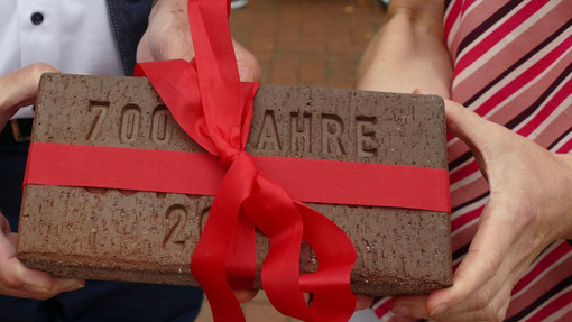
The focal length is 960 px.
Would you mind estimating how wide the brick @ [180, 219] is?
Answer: 11.3 centimetres
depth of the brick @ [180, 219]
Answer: 53.5 centimetres
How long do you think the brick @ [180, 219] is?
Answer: 23.5 centimetres
